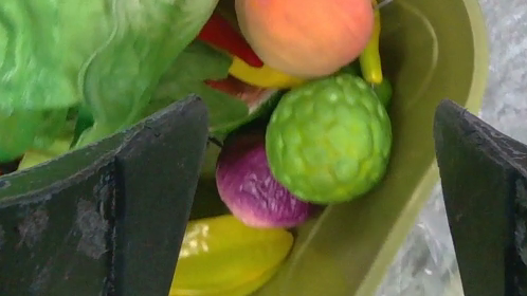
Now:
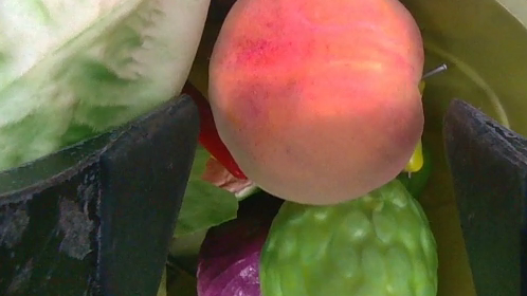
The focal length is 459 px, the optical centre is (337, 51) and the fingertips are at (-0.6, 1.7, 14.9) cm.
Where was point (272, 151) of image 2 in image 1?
[278, 23]
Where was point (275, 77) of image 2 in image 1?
out of view
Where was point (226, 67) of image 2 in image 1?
out of view
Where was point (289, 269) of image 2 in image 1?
[288, 125]
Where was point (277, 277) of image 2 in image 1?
[280, 135]
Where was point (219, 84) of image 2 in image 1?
out of view
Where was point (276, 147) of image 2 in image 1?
[281, 20]
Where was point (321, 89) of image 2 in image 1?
out of view
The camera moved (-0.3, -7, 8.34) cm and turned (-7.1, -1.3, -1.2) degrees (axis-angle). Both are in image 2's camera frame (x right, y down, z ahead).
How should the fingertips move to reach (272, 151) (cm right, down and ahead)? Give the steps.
Match in image 1: (278, 23)
Lens distortion: small
With the camera's turn undone = (278, 23) rotated by (7.1, 1.3, 1.2) degrees = (289, -36)
Shift in y = -36 - 151 = -187 px
Pixels from centre = -36 - 51 = -87 px
Depth = (focal length × move down - pixels from centre × move ahead) / shift = (459 × (-7) - (-87) × 8.34) / (-187) = (-3213 - (-725.58)) / (-187) = -2487.42 / (-187) = 13.3 cm
Right of the camera = (x - centre x) × depth / focal length = (272 - 337) × 13.3 / 459 = -1.9 cm
Down from the camera = (y - centre y) × depth / focal length = (151 - 51) × 13.3 / 459 = 2.9 cm
From the fingertips = (right, down, depth) - fingertips = (-1.9, 2.9, 13.3) - (-0.6, 1.7, 14.9) = (-1.3, 1.2, -1.6) cm
Between the fingers? yes
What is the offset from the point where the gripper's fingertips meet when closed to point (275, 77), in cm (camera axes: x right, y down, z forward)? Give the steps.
Match in image 1: out of view, so can't triangulate
Depth by eye ≈ 13.0 cm
Right of the camera = (x - centre x) × depth / focal length = (275 - 337) × 13.0 / 459 = -1.8 cm
Down from the camera = (y - centre y) × depth / focal length = (77 - 51) × 13.0 / 459 = 0.7 cm
From the fingertips = (right, down, depth) - fingertips = (-1.8, 0.7, 13.0) - (-0.6, 1.7, 14.9) = (-1.2, -1.0, -1.9) cm
Between the fingers? no
